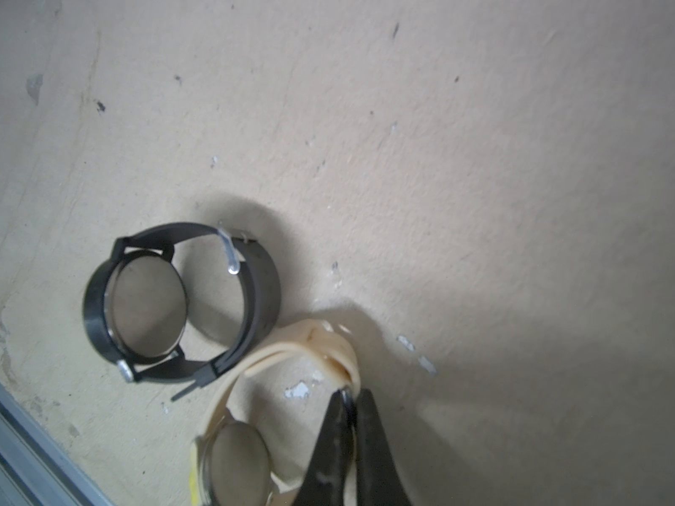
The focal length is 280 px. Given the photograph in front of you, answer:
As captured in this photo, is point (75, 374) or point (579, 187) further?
point (75, 374)

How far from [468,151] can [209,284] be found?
11.6 centimetres

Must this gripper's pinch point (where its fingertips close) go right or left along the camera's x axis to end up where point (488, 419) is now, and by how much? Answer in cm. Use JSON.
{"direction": "right", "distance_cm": 4.5}

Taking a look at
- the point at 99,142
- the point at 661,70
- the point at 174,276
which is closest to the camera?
the point at 661,70

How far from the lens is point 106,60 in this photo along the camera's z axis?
154mm

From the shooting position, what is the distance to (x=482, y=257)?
0.297 feet

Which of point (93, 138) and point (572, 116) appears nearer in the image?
point (572, 116)

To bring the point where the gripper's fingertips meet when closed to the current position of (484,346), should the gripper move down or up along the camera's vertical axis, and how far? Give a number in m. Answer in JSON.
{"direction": "up", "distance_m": 0.021}

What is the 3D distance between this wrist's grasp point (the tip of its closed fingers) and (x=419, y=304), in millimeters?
41

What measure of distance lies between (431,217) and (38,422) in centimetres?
25.6

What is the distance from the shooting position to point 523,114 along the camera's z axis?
3.36 inches

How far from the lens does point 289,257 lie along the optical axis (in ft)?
0.38

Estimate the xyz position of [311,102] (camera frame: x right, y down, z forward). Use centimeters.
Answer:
(-1.0, -5.5, 11.1)

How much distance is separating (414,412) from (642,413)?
64 millimetres

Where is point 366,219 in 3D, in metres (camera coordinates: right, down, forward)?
(0.011, -0.012, 0.104)

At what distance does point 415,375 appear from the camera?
0.327ft

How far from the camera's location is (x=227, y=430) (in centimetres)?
11.2

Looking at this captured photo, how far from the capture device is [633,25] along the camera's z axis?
0.07 metres

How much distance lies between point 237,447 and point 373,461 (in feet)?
0.23

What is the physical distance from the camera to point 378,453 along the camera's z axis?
0.225 feet

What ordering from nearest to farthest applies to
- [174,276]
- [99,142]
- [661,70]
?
1. [661,70]
2. [174,276]
3. [99,142]

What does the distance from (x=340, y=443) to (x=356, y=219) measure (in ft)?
0.21

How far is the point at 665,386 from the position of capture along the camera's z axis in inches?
2.94

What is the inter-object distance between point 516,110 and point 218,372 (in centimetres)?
13.0

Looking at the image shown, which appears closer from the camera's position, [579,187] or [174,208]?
[579,187]

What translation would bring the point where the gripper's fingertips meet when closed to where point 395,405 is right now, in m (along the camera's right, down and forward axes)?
(0.016, 0.002, 0.007)

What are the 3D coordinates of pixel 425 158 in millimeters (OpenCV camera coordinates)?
(30, -30, 96)
